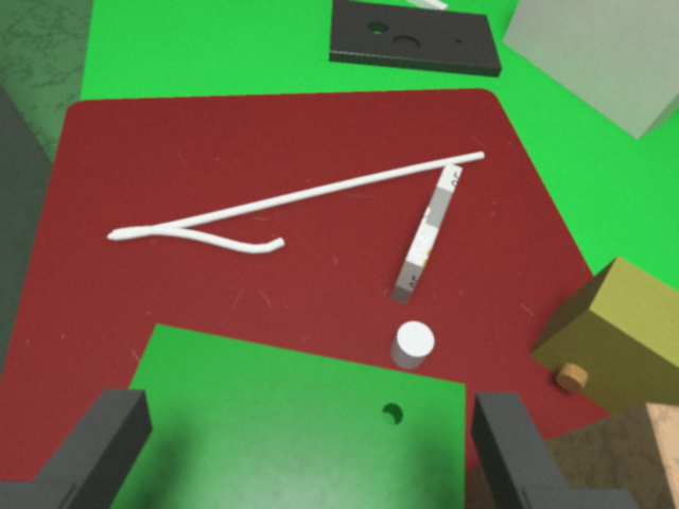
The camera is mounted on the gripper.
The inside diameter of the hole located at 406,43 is 3 centimetres.
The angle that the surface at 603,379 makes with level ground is 90°.
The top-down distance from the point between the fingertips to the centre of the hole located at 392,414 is 4 centimetres.
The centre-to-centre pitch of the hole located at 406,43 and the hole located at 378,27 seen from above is 4 centimetres.
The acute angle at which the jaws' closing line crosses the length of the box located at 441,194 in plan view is 67°.
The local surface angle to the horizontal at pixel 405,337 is 0°.
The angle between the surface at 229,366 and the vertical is 90°.
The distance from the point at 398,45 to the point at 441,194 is 23 centimetres.
